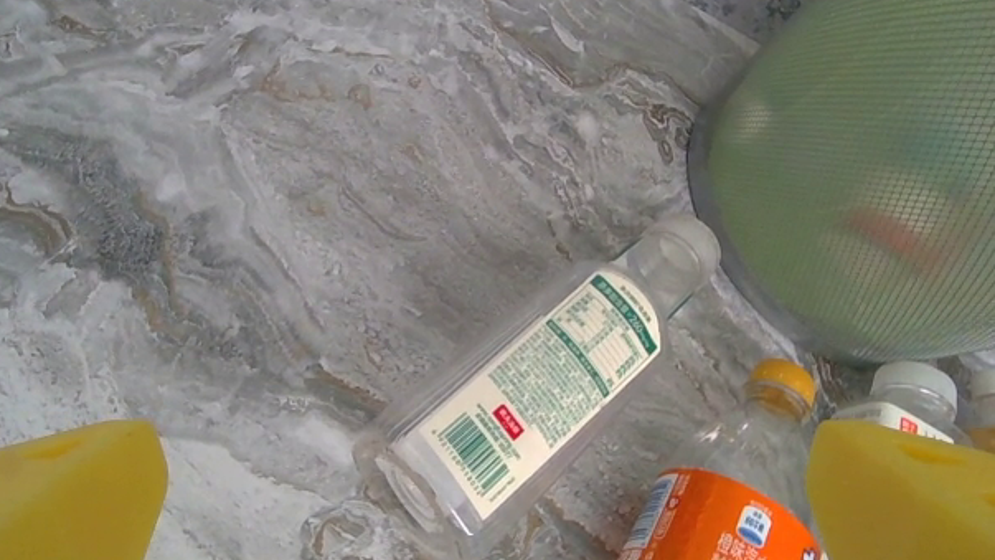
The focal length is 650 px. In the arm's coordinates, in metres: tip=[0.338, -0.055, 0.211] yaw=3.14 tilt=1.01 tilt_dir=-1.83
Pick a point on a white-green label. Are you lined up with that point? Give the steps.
White-green label: pixel (542, 387)
Going straight down, the gripper lands at: (297, 534)
Error right in the image: about 0.074 m
Error up in the image: about 0.049 m
Image right, in the arm's axes = (cos(yaw), sin(yaw)) = (cos(3.14), sin(3.14)) = (-1.000, 0.002)
Image up, in the arm's axes = (-sin(yaw), cos(yaw)) = (-0.002, -1.000)
Move = error right * image right + error up * image up = 0.074 * (-1.000, 0.002) + 0.049 * (-0.002, -1.000) = (-0.074, -0.049) m
New position = tip + move = (0.338, -0.055) + (-0.074, -0.049) = (0.264, -0.104) m
Length of the move = sqrt((-0.074)^2 + (-0.049)^2) = 0.089 m
Lined up (within 0.02 m)? 0.089 >= 0.02, so no
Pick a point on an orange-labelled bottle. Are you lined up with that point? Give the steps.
Orange-labelled bottle: pixel (723, 536)
Going straight down, the gripper lands at: (297, 534)
Error right in the image: about 0.151 m
Error up in the image: about -0.001 m
Image right, in the arm's axes = (cos(yaw), sin(yaw)) = (cos(3.14), sin(3.14)) = (-1.000, 0.002)
Image up, in the arm's axes = (-sin(yaw), cos(yaw)) = (-0.002, -1.000)
Move = error right * image right + error up * image up = 0.151 * (-1.000, 0.002) + (-0.001) * (-0.002, -1.000) = (-0.151, 0.001) m
New position = tip + move = (0.338, -0.055) + (-0.151, 0.001) = (0.187, -0.054) m
Length of the move = sqrt((-0.151)^2 + 0.001^2) = 0.151 m
Lined up (within 0.02 m)? 0.151 >= 0.02, so no
